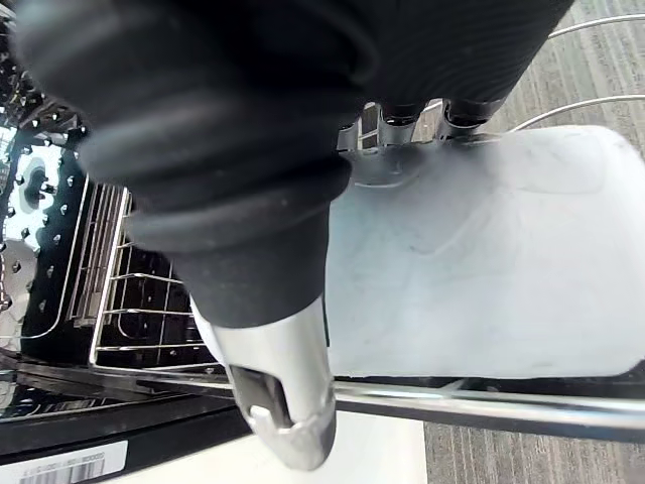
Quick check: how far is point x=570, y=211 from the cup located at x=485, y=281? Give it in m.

0.031 m

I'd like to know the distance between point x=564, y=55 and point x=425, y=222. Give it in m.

0.847 m

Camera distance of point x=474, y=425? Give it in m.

0.094 m

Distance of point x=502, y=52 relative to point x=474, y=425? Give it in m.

0.100 m

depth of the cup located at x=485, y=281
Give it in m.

0.088 m

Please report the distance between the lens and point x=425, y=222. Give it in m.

0.091 m

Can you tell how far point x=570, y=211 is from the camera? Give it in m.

0.087 m

